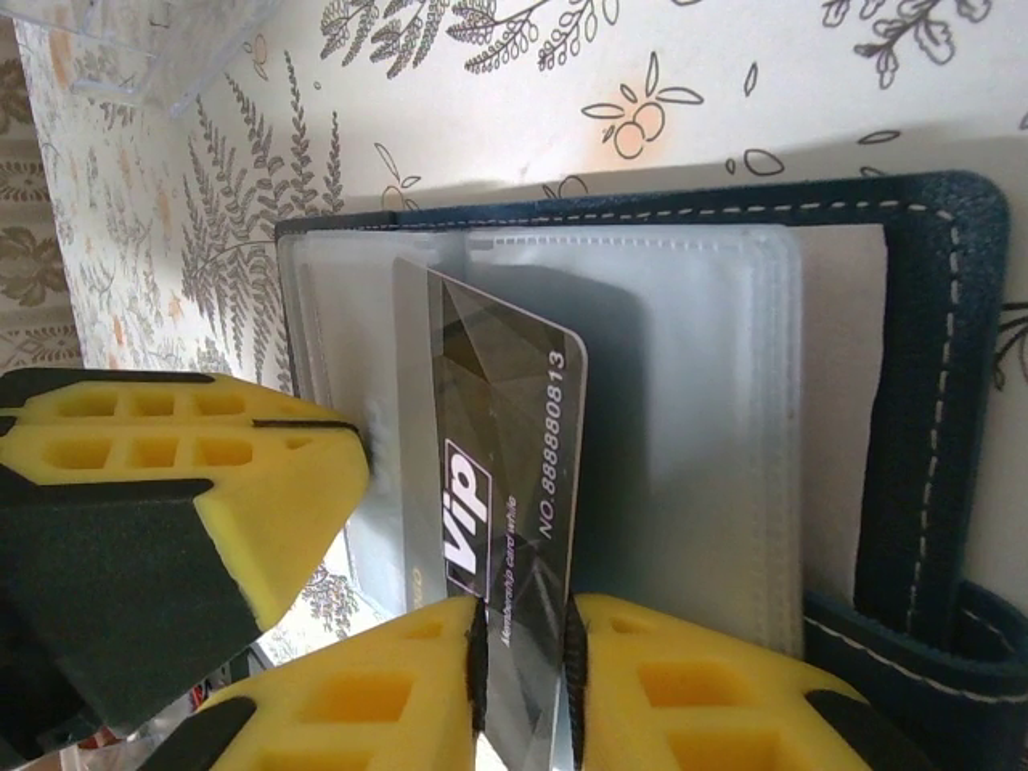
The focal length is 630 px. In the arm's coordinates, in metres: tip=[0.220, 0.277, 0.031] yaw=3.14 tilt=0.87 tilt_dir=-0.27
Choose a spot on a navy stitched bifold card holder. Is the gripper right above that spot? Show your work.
Navy stitched bifold card holder: pixel (932, 403)
Where the gripper would land: (538, 617)
Offset right in the image ≈ 0.043 m
Offset up in the image ≈ 0.038 m
Image right, in the arm's axes = (cos(yaw), sin(yaw)) = (cos(3.14), sin(3.14)) = (-1.000, 0.002)
Image up, in the arm's axes = (-sin(yaw), cos(yaw)) = (-0.002, -1.000)
Move = offset right × image right + offset up × image up = 0.043 × (-1.000, 0.002) + 0.038 × (-0.002, -1.000) = (-0.043, -0.038) m
Goal = tip + move = (0.220, 0.277) + (-0.043, -0.038) = (0.177, 0.239) m
Length of the move = √((-0.043)² + (-0.038)²) = 0.057 m
Lined up (within 0.02 m)? 0.057 ≥ 0.02, so no
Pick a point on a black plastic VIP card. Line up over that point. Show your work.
Black plastic VIP card: pixel (497, 465)
Where the gripper would land: (538, 617)
Offset right in the image ≈ -0.009 m
Offset up in the image ≈ 0.022 m
Image right, in the arm's axes = (cos(yaw), sin(yaw)) = (cos(3.14), sin(3.14)) = (-1.000, 0.002)
Image up, in the arm's axes = (-sin(yaw), cos(yaw)) = (-0.002, -1.000)
Move = offset right × image right + offset up × image up = -0.009 × (-1.000, 0.002) + 0.022 × (-0.002, -1.000) = (0.009, -0.022) m
Goal = tip + move = (0.220, 0.277) + (0.009, -0.022) = (0.229, 0.255) m
Length of the move = √(0.009² + (-0.022)²) = 0.024 m
Already lined up (within 0.02 m)? 0.024 ≥ 0.02, so no
